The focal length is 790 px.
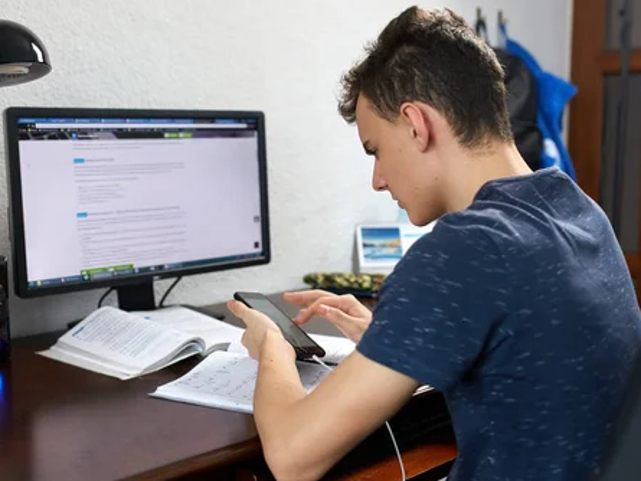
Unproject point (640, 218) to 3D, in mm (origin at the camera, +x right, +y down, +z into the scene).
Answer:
(1088, -76, 2661)

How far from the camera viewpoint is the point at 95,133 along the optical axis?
143 cm

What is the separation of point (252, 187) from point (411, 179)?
673mm

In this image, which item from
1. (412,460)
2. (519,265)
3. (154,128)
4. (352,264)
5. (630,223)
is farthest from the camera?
(630,223)

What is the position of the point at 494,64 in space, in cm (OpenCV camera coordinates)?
(24, -24, 107)

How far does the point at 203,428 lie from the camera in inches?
40.6

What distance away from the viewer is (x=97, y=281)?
146 centimetres

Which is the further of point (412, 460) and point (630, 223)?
point (630, 223)

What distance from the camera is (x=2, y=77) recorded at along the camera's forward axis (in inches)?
47.9

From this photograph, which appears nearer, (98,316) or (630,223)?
(98,316)

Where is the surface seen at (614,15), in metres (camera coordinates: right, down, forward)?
(1.01, -0.78, 2.69)

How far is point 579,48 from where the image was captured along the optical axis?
276 centimetres

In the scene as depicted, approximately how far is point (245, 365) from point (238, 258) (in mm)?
449

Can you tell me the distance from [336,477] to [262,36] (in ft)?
3.68

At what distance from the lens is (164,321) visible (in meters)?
1.52

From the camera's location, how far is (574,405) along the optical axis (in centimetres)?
84

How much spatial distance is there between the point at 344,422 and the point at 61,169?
0.78 metres

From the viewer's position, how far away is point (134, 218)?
1499 millimetres

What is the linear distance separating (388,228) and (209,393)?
1.06 metres

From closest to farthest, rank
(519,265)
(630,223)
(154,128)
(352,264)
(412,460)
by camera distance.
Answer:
(519,265), (412,460), (154,128), (352,264), (630,223)

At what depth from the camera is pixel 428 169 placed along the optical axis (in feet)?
3.44

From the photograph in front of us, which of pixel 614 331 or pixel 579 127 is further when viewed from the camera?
pixel 579 127

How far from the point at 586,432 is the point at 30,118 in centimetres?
101
